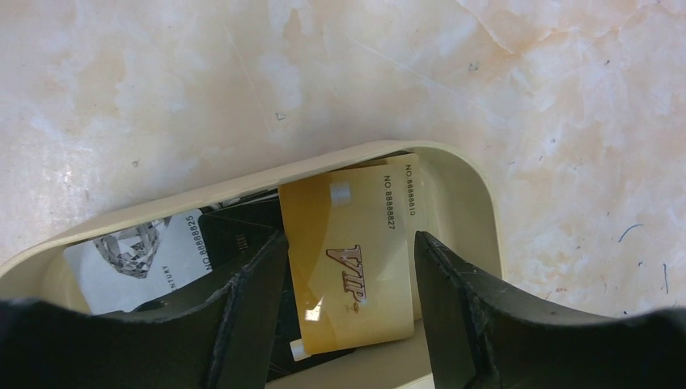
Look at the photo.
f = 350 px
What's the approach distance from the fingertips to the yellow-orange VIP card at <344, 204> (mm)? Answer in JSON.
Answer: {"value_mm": 12}
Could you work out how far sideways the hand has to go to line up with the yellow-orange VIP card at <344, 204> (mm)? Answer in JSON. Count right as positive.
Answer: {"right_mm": -2}
